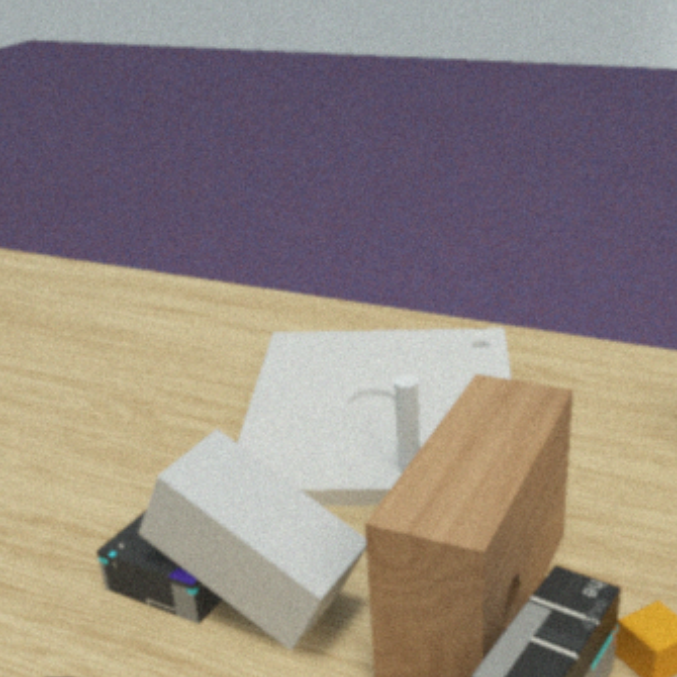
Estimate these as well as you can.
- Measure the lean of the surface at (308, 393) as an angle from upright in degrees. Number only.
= 90
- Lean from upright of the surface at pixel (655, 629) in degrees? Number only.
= 89
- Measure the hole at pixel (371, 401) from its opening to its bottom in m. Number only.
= 0.004
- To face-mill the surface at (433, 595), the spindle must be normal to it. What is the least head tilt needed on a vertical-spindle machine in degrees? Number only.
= 90
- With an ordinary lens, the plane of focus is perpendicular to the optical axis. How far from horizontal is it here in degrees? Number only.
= 64
